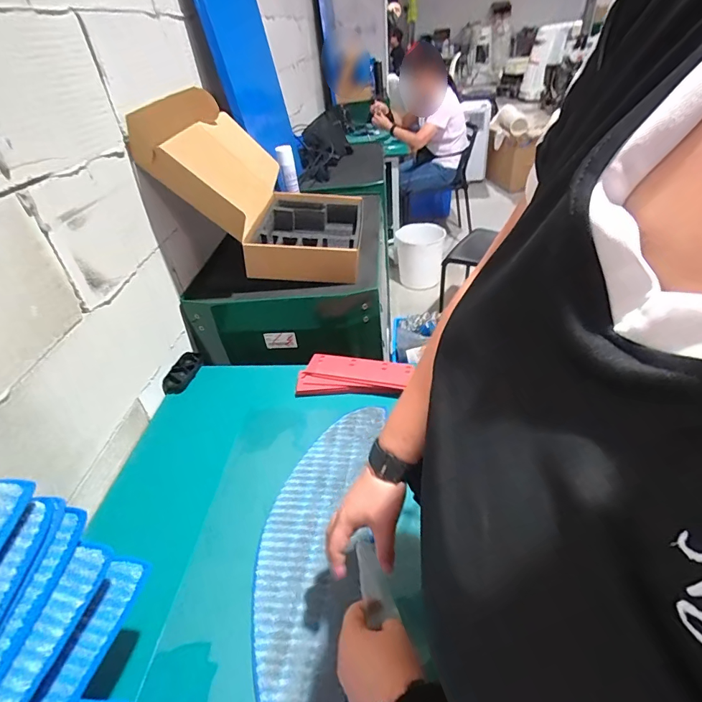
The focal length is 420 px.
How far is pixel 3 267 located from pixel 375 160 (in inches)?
63.65

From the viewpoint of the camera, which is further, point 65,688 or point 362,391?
point 362,391

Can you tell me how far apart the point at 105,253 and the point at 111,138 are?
0.224 metres

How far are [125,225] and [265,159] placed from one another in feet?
1.809

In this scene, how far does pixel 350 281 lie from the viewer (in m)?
0.995

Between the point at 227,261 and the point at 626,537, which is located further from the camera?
the point at 227,261

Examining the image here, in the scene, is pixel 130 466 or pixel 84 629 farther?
pixel 130 466

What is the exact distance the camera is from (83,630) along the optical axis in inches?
16.62

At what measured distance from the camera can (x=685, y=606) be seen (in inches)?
4.37

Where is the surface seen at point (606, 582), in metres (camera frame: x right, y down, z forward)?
(0.081, 0.073, 0.131)

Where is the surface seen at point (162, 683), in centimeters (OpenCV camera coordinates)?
(-27.2, 48.1, 60.2)

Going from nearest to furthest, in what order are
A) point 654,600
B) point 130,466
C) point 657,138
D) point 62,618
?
point 654,600, point 657,138, point 62,618, point 130,466

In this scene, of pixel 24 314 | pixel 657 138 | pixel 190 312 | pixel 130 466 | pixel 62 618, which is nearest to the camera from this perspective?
pixel 657 138

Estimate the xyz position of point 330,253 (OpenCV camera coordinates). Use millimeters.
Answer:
(-47, -223, 947)

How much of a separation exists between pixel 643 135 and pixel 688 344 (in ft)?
0.281

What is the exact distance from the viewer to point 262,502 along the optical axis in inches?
32.61

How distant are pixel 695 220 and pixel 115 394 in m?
0.843

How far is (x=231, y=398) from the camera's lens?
0.918 meters

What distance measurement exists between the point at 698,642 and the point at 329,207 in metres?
1.188

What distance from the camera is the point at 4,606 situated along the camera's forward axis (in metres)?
0.356

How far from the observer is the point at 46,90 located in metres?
0.653

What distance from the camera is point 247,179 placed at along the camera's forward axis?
122.5 cm

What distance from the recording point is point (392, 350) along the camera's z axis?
175.2 centimetres
